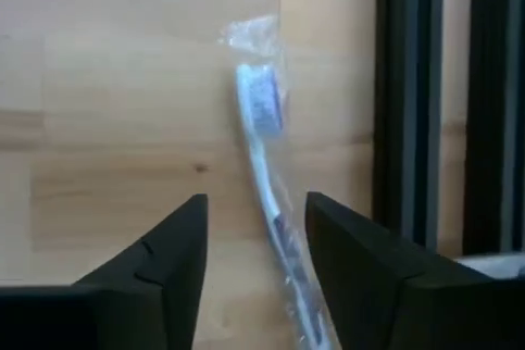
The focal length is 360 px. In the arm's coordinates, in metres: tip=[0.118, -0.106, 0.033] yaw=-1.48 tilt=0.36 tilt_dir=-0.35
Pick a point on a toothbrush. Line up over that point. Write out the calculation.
Toothbrush: at (257, 84)
Where the gripper would land: (236, 189)
Gap right in the picture: about 0.008 m
Gap up in the picture: about 0.046 m
Picture right, in the arm's axes = (cos(yaw), sin(yaw)) = (cos(-1.48), sin(-1.48)) = (0.091, -0.996)
Picture up, in the arm's axes = (-sin(yaw), cos(yaw)) = (0.996, 0.091)
Move = gap right * picture right + gap up * picture up = 0.008 * (0.091, -0.996) + 0.046 * (0.996, 0.091) = (0.047, -0.004) m
New position = tip + move = (0.118, -0.106) + (0.047, -0.004) = (0.165, -0.110) m
Length of the move = sqrt(0.047^2 + (-0.004)^2) = 0.047 m
Lined up already (within 0.02 m)? 0.047 >= 0.02, so no
